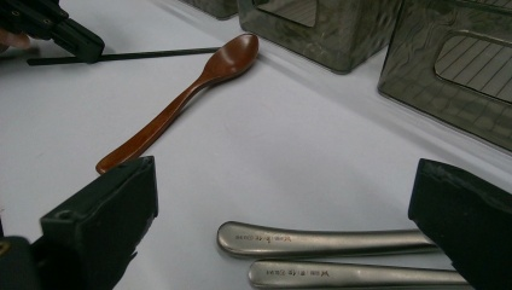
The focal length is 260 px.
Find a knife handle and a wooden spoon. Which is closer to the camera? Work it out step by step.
Knife handle: pixel (245, 239), depth: about 14.3 cm
Wooden spoon: pixel (230, 62), depth: about 24.1 cm
Compare the depths: 14.3 < 24.1
Closer to the camera: knife handle
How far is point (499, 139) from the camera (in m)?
0.17
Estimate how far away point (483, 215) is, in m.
0.07
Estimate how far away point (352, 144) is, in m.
0.18
